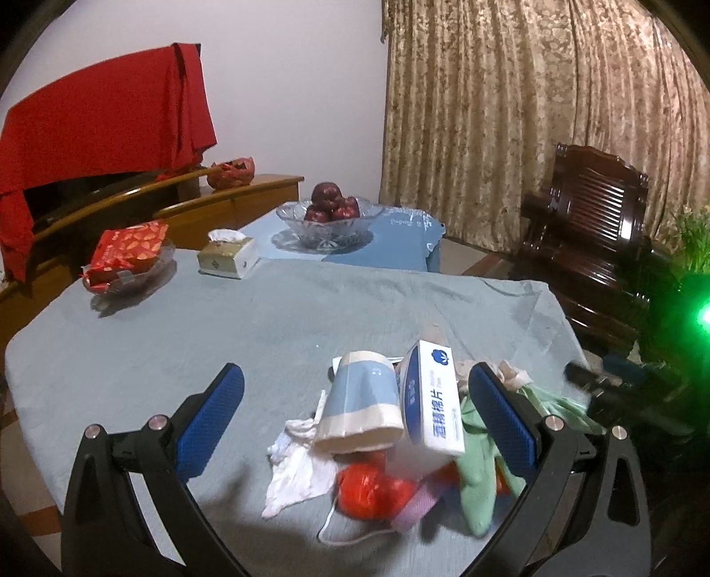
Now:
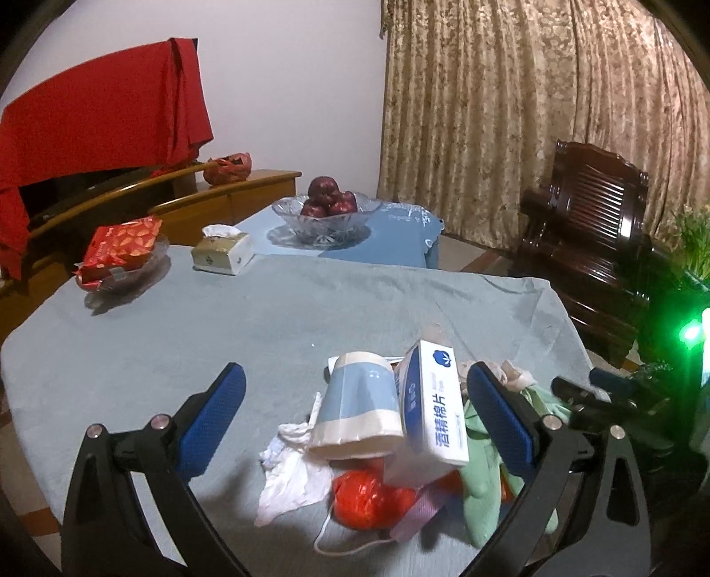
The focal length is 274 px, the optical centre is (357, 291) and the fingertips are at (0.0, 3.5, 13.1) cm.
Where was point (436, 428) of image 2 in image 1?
[434, 420]
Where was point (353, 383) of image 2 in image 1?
[357, 381]
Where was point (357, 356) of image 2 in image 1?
[360, 355]
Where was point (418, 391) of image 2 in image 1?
[417, 387]
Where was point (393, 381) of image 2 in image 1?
[394, 379]
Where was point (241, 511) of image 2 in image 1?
[248, 504]
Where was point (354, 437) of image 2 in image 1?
[357, 429]
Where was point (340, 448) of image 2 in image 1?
[344, 441]
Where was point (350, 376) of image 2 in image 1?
[353, 374]
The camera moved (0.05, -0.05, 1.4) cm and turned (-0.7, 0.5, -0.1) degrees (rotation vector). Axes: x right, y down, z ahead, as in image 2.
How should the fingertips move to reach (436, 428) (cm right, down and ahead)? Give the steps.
Match in image 1: (434, 420)
Lens distortion: too large to triangulate
Depth ≈ 14.3 cm
Right of the camera ≈ 4.7 cm
Down from the camera ≈ 8.1 cm
From the fingertips = (right, down, depth) − fingertips = (4.7, 8.1, 14.3) − (0.0, 3.5, 13.1) = (4.7, 4.6, 1.2) cm
Is that point where the fingertips would close? no
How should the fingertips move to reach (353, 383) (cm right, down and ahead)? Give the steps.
Match in image 1: (357, 381)
Lens distortion: small
Corrected for the turn = (357, 381) rotated by (0.7, -0.5, 0.1) degrees = (354, 377)
Parallax in y = 377 − 383 = -6 px, too small to triangulate
Depth ≈ 18.9 cm
Right of the camera ≈ -0.2 cm
Down from the camera ≈ 6.6 cm
From the fingertips = (right, down, depth) − fingertips = (-0.2, 6.6, 18.9) − (0.0, 3.5, 13.1) = (-0.2, 3.1, 5.8) cm
Is that point where the fingertips would close? no
